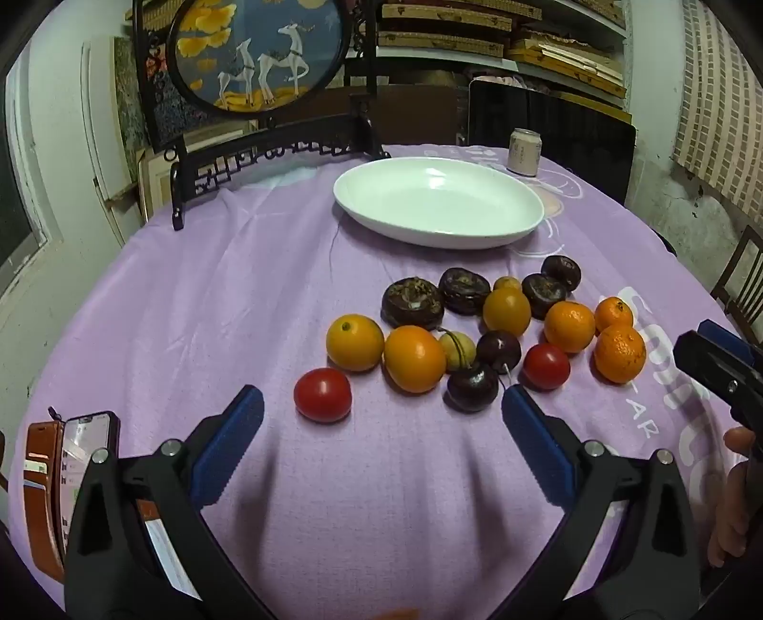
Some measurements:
Edge to edge, how wide is the red tomato at 322,390?

~3.1 cm.

Guess how far the cloth at 409,504 is from the lens.

~12.2 cm.

Would you say the white dish or the red tomato at 322,390 is farther from the camera?

The white dish.

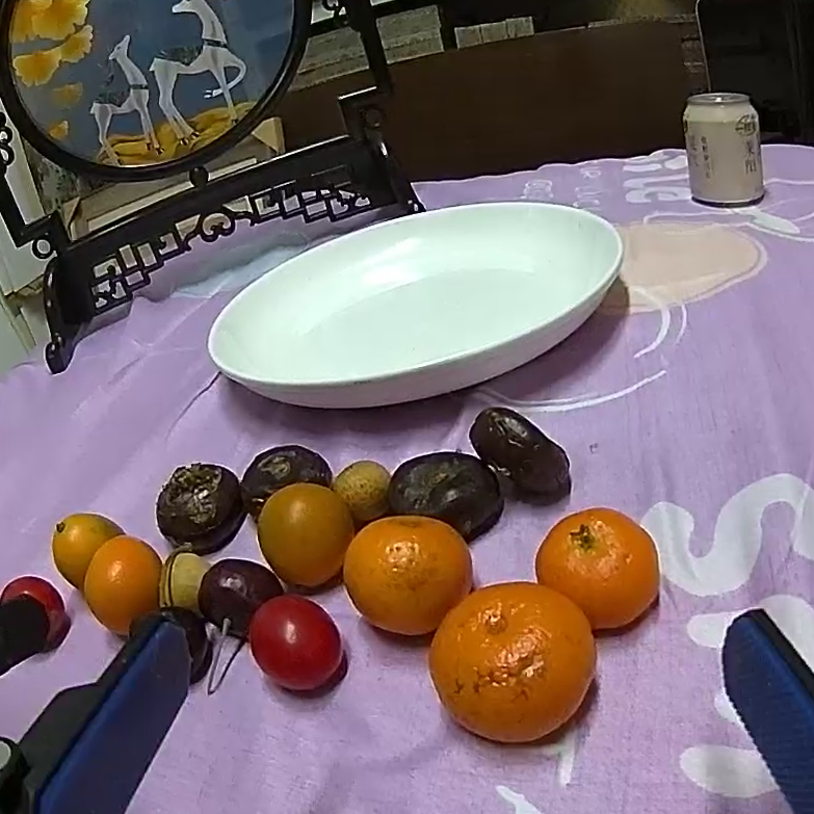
Edge to edge, how wide is the big orange at 511,656?

~4.3 cm.

Guess how far the white plate is from the lens.

~40.5 cm.

Would you say the can or the big orange at 511,656 is farther from the camera?

The can.

